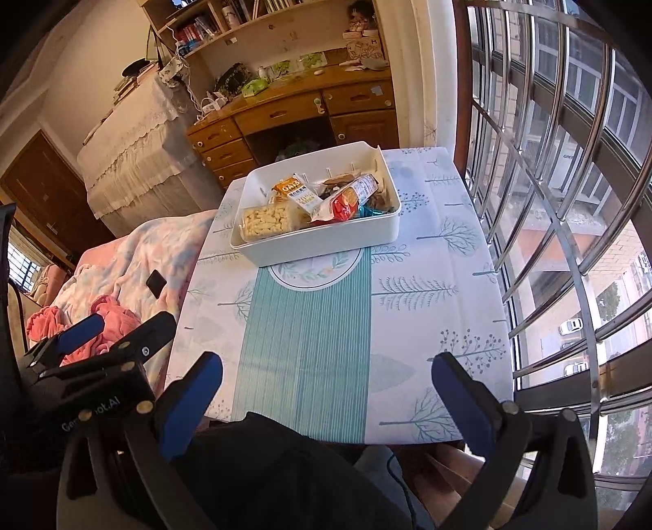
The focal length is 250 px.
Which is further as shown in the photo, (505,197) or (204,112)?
(204,112)

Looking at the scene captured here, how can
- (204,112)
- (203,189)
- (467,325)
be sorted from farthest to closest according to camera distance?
1. (203,189)
2. (204,112)
3. (467,325)

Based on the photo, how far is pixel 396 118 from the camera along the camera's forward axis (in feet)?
3.235

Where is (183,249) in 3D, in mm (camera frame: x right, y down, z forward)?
(-487, -107, 747)

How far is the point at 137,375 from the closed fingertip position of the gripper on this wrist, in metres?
0.096

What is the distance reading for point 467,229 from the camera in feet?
1.395

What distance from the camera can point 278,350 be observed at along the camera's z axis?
411mm

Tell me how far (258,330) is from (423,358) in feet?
0.947

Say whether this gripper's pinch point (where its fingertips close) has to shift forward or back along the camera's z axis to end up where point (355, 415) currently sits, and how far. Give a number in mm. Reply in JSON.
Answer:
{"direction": "forward", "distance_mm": 200}

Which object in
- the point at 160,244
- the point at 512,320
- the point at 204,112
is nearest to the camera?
the point at 512,320

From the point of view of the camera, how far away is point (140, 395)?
0.257ft

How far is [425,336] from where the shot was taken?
1.179 feet

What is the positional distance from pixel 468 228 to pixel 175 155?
1582 millimetres

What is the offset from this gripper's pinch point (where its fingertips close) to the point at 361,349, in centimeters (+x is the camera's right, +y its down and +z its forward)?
(5.3, 7.0, 24.8)

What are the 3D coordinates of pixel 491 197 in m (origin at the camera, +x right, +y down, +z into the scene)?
(0.567, -0.288, 0.689)

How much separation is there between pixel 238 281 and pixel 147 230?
34.85 inches

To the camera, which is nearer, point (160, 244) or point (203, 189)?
point (160, 244)

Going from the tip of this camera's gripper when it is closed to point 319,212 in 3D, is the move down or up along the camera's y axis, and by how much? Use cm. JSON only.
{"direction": "up", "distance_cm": 14.6}

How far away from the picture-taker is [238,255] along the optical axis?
1.797 feet

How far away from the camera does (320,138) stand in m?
1.486

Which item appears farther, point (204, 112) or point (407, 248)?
point (204, 112)

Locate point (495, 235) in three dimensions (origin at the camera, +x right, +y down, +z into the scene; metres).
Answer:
(0.572, -0.155, 0.697)

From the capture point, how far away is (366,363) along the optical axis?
0.365 m

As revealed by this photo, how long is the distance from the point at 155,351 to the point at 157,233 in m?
1.100

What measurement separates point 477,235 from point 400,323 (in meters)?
0.236

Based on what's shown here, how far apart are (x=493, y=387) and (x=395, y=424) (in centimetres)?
15.8

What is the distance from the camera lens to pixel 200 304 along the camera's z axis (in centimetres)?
51.0
